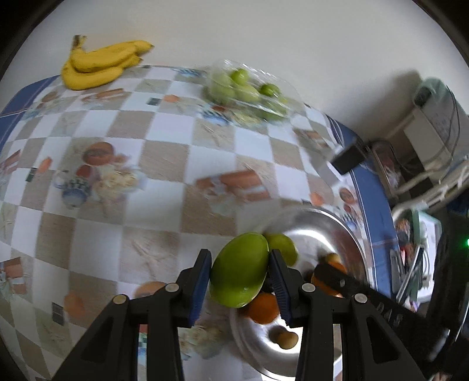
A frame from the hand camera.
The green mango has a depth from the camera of 10.8 centimetres.
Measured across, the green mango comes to 3.6 centimetres.
